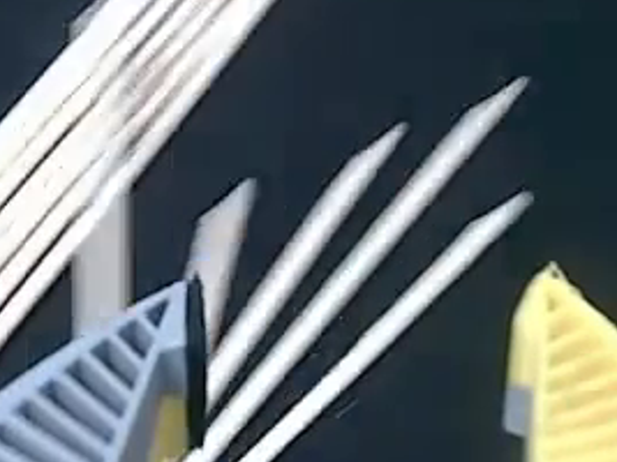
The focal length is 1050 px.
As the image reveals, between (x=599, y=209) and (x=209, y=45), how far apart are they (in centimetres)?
14.3

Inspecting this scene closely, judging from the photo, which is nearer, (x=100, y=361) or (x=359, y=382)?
(x=100, y=361)

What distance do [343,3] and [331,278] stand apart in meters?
0.11

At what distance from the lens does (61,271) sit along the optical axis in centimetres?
31.4

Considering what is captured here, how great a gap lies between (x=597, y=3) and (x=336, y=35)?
109 mm

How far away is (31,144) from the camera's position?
0.33 m

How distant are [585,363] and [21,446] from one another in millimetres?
57

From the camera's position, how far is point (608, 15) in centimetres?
40.2

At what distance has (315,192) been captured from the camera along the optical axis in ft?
1.12

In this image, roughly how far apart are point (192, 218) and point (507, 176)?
0.356 feet

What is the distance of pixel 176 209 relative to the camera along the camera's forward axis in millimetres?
328

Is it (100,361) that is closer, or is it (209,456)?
(100,361)

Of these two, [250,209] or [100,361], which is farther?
[250,209]

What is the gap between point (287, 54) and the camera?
0.36 m

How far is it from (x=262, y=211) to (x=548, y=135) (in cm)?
10.8

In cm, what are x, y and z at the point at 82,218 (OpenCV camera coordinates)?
(-7.0, -0.4, 32.2)

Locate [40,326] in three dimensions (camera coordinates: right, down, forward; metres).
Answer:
(-0.078, 0.028, 0.308)

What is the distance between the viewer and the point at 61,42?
0.35m

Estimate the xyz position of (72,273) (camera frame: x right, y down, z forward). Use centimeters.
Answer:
(-7.1, 1.3, 31.5)

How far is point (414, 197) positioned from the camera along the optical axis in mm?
348

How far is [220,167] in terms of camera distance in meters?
0.34
